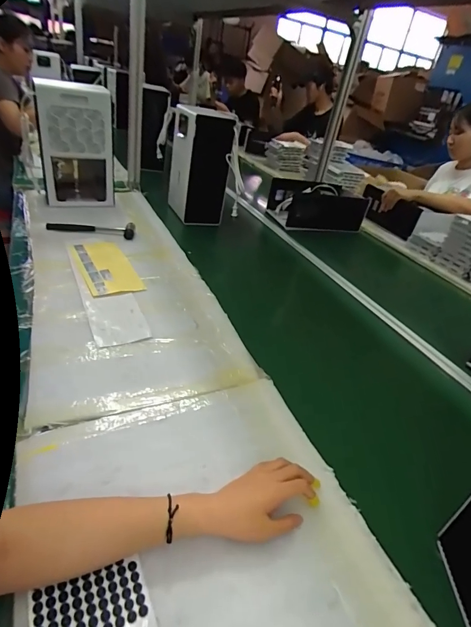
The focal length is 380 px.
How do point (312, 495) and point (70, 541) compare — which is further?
point (312, 495)

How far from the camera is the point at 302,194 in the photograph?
1542mm

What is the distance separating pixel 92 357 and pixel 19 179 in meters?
1.09

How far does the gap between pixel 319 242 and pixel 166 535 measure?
1.25 m

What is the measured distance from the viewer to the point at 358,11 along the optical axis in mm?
1429

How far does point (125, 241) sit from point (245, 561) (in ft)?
2.92

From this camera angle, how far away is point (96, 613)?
374mm

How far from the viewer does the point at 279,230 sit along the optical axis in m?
1.41

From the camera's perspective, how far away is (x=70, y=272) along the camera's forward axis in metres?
0.91

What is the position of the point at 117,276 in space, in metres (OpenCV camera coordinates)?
(-0.286, -0.090, 0.916)

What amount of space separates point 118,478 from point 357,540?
31.3 cm

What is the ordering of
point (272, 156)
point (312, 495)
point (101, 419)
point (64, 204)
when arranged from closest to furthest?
point (312, 495) < point (101, 419) < point (64, 204) < point (272, 156)

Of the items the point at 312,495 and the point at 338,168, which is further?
the point at 338,168

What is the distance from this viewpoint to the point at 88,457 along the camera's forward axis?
51.2cm

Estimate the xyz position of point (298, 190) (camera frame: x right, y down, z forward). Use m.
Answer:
(0.257, -0.502, 1.546)

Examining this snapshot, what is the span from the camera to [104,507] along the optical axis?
0.41m

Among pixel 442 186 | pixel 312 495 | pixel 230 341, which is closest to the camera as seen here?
pixel 312 495

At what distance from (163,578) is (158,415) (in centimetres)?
22.6

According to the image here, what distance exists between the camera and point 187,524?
428 mm

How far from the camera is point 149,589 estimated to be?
39.6 cm

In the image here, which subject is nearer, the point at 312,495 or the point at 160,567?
the point at 160,567

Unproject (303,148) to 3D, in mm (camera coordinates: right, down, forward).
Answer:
(414, -1015, 2316)

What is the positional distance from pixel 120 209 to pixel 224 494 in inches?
45.87
